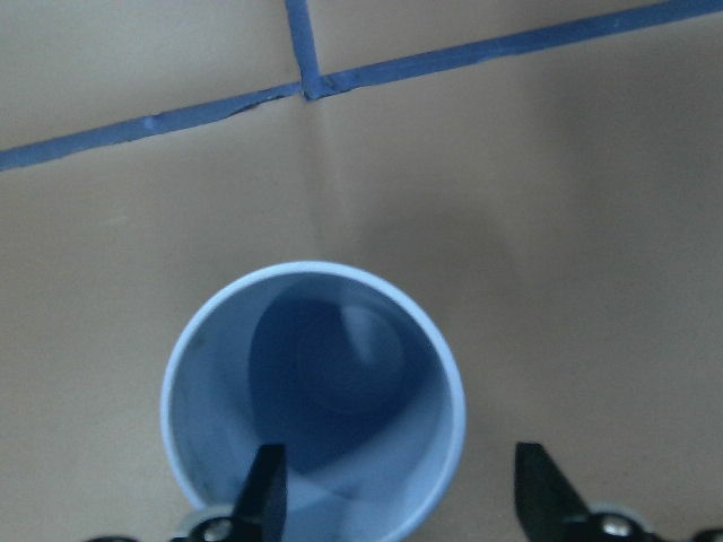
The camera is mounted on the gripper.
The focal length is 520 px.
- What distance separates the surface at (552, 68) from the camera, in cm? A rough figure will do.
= 24
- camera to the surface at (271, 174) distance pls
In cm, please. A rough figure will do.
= 24
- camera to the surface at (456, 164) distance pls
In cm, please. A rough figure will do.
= 24
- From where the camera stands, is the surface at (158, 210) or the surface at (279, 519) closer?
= surface at (279, 519)
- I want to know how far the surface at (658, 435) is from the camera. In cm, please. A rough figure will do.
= 23
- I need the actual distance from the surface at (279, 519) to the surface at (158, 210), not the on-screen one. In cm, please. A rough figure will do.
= 16
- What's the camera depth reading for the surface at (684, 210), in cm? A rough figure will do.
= 23
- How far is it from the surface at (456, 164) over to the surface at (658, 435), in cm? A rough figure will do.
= 15
